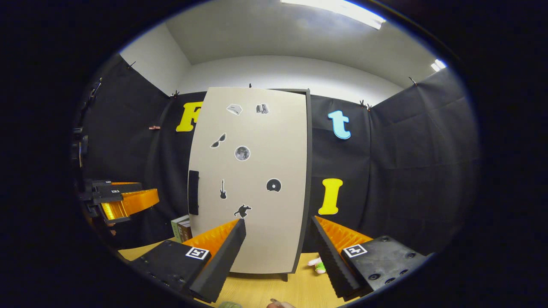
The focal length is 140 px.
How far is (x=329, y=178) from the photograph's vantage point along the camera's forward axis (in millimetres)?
823

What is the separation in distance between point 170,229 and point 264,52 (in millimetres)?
2105

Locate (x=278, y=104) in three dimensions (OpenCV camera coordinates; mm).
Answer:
(12, -193, 410)

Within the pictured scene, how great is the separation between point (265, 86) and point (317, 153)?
768mm

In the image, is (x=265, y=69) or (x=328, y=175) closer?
(x=328, y=175)

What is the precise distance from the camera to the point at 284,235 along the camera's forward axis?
0.339 meters

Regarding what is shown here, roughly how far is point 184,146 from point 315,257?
1141 mm

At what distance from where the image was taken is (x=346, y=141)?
2.835 ft

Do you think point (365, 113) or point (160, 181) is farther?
point (365, 113)

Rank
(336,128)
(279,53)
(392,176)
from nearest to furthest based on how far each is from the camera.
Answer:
(392,176), (336,128), (279,53)

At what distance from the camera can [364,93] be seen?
1.000 meters

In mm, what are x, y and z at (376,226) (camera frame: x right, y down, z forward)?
(675, 522, 624)

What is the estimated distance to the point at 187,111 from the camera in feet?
2.867

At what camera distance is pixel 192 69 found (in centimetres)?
111.6

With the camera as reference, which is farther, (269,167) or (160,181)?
(160,181)

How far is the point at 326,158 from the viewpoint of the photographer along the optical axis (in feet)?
2.786

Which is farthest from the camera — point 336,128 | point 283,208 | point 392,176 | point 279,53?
point 279,53

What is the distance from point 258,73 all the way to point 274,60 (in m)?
0.322

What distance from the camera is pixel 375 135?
831mm

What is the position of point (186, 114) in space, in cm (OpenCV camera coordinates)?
(-69.6, -38.6, 87.0)

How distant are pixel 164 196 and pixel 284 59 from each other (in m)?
1.800

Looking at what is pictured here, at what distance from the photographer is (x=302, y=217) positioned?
35.5 centimetres

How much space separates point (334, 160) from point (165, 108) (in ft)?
4.610
